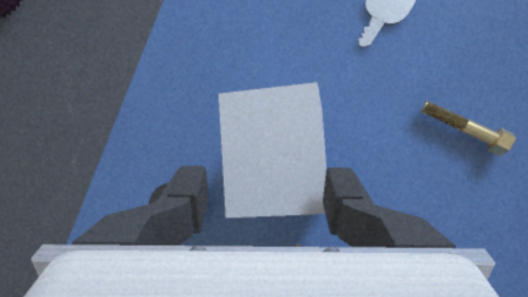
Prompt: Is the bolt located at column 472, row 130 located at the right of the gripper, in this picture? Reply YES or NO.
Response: YES.

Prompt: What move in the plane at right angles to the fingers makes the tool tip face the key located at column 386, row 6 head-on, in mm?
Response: right by 72, up by 59

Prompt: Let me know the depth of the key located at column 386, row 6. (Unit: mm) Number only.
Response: 197

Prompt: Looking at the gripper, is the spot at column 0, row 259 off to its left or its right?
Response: left

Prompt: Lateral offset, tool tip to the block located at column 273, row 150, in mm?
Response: right by 3

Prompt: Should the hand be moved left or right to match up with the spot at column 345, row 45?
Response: right

